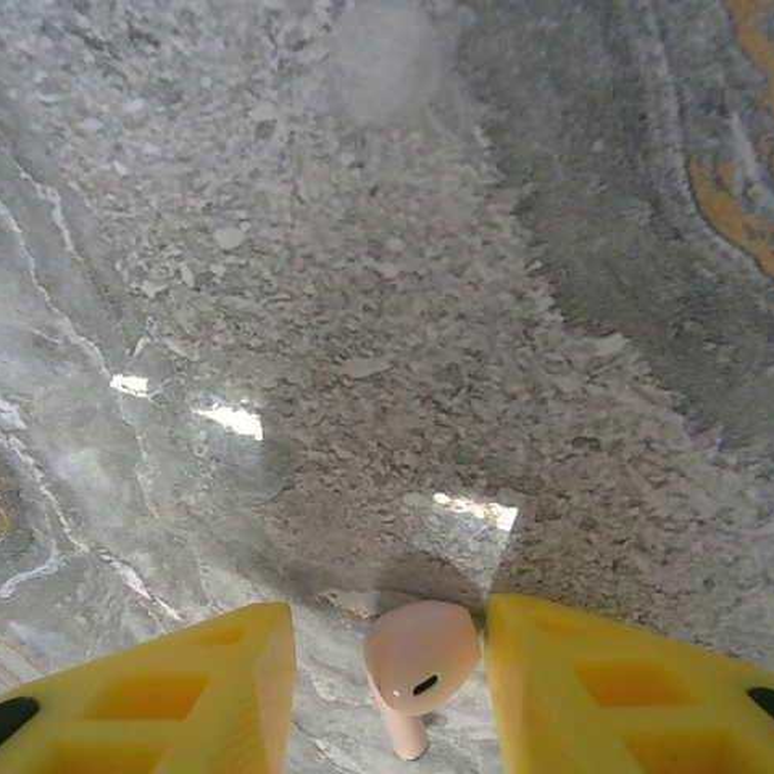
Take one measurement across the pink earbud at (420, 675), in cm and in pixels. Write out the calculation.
Actual size ≈ 1.4 cm
Endpoints: (366, 642), (453, 695)
Size in pixels = √((453 - 366)² + (695 - 642)²) = 102 px
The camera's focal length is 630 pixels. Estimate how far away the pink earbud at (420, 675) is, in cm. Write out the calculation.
Depth = focal length × actual size / size in pixels = 630 × 1.4 / 102 = 8.6 cm
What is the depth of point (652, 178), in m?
0.064
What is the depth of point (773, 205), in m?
0.063
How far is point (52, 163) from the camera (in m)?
0.078
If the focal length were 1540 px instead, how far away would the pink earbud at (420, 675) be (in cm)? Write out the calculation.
Depth = focal length × actual size / size in pixels = 1540 × 1.4 / 102 = 21.1 cm
